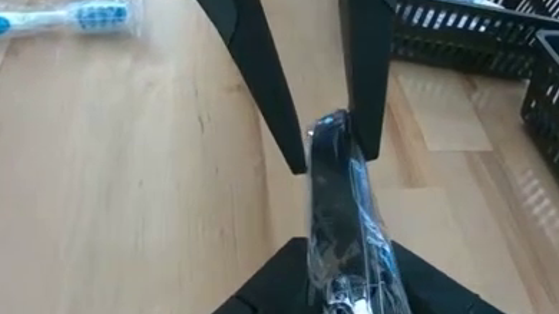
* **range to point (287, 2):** 13.3 in
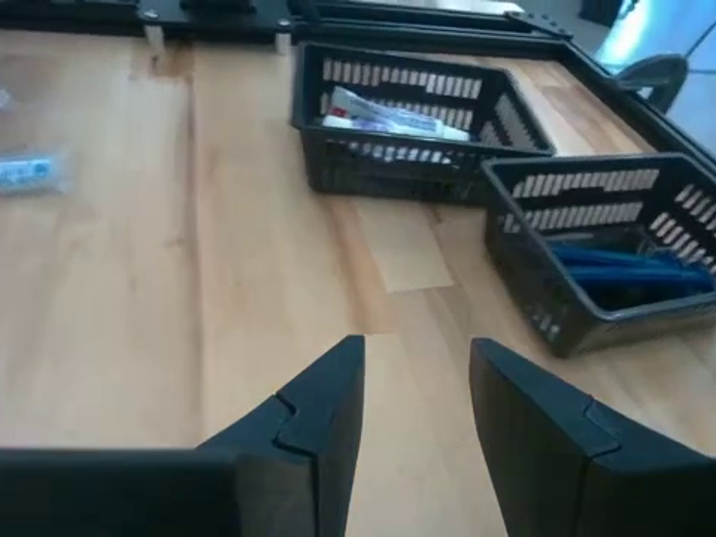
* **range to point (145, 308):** 9.0 in
